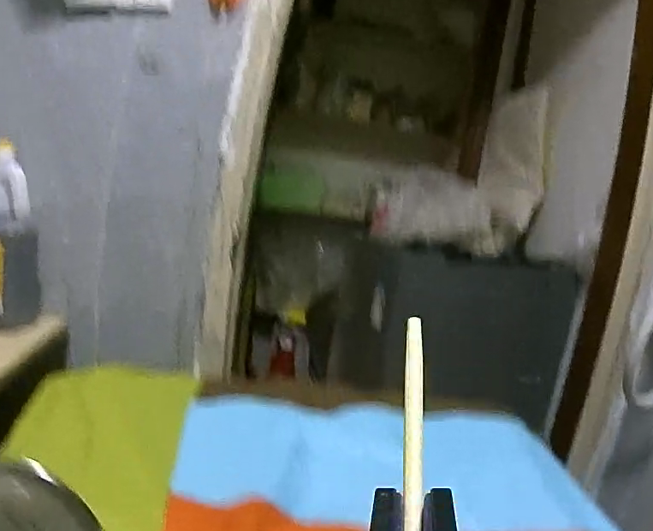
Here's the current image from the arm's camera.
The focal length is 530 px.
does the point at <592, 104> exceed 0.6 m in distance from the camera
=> Yes
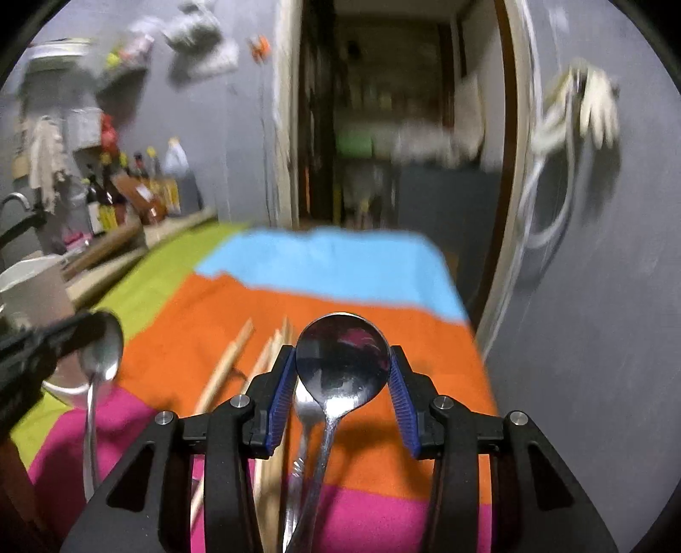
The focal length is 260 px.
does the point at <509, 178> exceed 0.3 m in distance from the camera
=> Yes
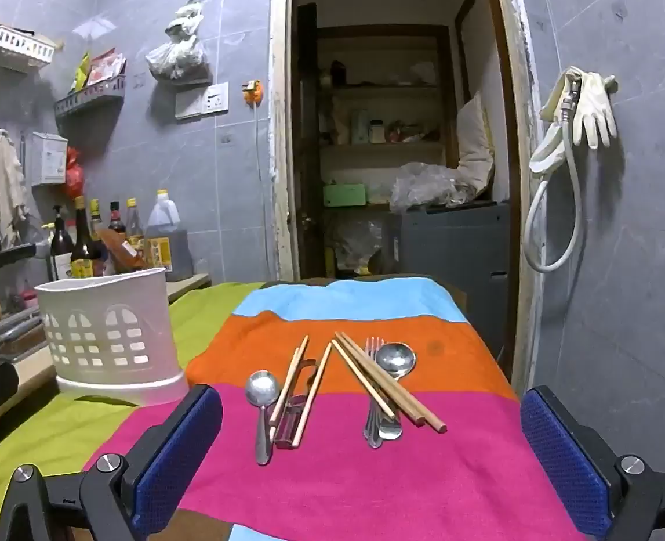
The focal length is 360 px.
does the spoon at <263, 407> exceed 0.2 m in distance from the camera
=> Yes
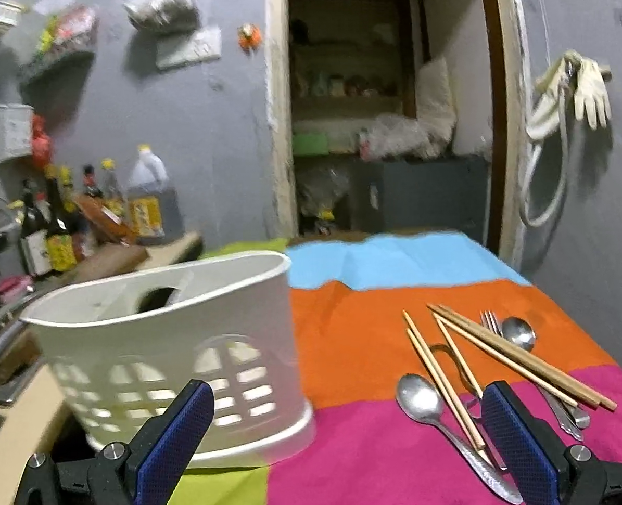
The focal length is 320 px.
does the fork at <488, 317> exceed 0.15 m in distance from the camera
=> Yes
